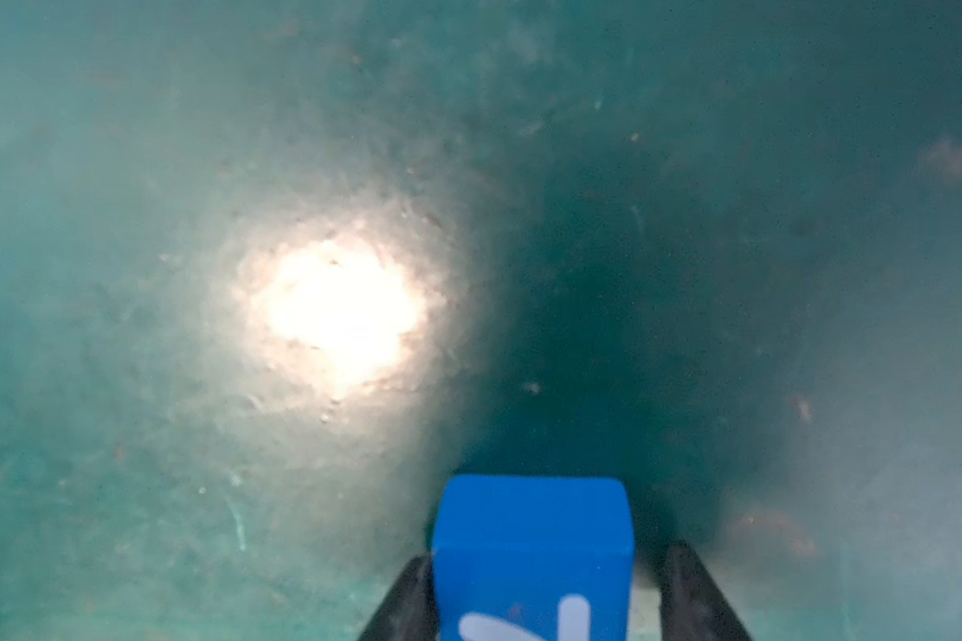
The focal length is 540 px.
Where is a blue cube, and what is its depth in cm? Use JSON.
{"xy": [533, 538], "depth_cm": 8.0}
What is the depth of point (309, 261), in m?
0.082
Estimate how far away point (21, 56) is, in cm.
7.5
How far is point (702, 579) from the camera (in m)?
0.089
